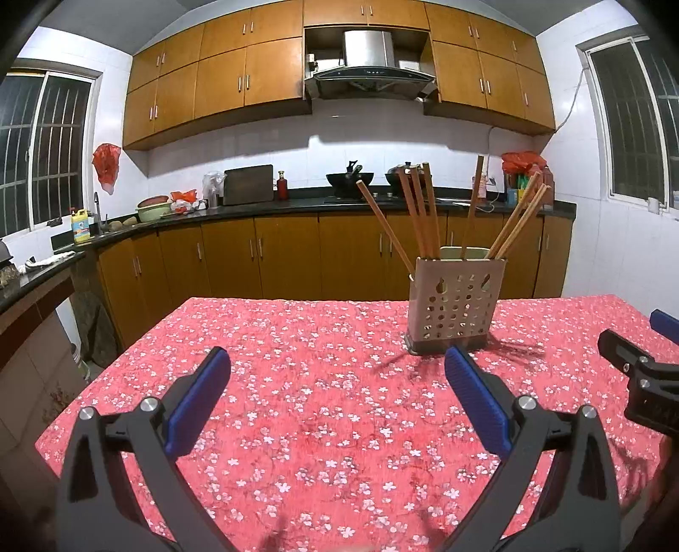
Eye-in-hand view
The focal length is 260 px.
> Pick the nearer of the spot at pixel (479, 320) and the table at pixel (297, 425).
The table at pixel (297, 425).
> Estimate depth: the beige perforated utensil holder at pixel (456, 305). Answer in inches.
Roughly 12.7 in.
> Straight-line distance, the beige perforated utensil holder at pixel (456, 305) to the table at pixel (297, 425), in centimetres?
Roughly 24.7 cm.
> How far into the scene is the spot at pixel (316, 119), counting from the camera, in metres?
Roughly 1.735 m.
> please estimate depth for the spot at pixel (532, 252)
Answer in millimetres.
Roughly 1443 mm.
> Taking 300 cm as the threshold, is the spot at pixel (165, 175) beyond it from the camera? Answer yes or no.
No.
